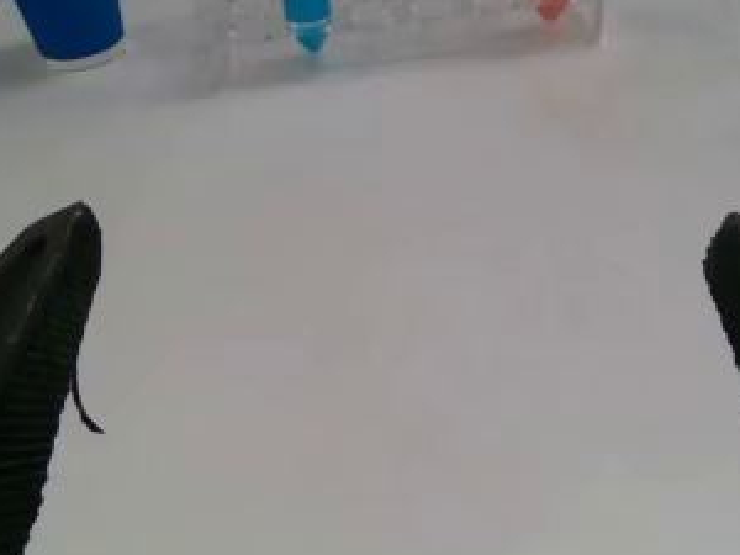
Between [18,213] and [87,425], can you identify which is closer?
[87,425]

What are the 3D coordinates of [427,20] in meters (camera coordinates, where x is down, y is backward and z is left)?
(-0.153, -0.474, -0.034)

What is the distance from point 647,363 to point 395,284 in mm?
103

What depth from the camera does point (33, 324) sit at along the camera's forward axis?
0.09 meters

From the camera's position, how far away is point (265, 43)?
474 millimetres

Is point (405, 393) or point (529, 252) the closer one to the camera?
point (405, 393)

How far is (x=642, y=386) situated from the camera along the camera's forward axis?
288mm

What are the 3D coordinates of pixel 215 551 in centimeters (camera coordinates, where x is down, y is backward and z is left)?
(8.7, -25.1, 4.9)

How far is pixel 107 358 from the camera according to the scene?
0.32 m

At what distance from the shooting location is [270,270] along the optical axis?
35.0cm

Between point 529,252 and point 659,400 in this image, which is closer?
point 659,400

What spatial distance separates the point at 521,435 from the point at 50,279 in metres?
0.21

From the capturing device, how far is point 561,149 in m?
0.40

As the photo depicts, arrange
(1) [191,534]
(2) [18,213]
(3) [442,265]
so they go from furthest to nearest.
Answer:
(2) [18,213]
(3) [442,265]
(1) [191,534]

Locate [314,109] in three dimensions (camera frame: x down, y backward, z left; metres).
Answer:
(-0.095, -0.450, 0.032)

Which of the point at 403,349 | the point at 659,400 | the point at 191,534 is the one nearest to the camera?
the point at 191,534

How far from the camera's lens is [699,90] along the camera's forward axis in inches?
17.15

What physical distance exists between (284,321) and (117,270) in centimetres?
8.9

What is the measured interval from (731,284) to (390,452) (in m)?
0.17

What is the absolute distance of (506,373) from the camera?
11.68 inches

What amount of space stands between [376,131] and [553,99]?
9.9cm

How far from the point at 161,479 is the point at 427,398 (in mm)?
98

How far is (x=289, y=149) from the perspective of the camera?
1.387 ft
